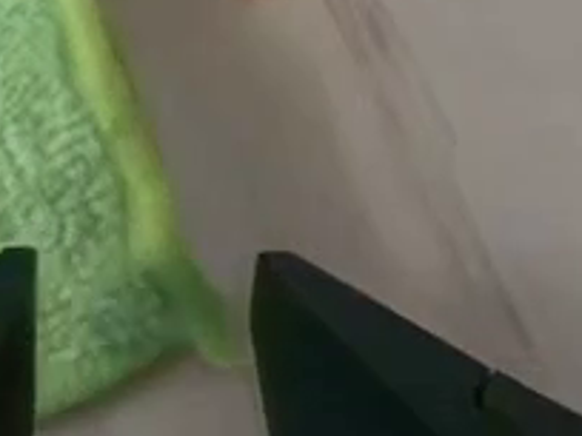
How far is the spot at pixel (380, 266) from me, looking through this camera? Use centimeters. The depth is 12.1cm.
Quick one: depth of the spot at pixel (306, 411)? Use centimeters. The depth is 9.2cm.
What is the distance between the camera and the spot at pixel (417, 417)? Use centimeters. Depth: 7.3cm.
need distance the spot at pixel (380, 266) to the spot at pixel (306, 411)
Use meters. 0.032m
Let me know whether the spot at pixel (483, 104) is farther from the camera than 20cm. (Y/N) N.
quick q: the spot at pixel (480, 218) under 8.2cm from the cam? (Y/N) N.
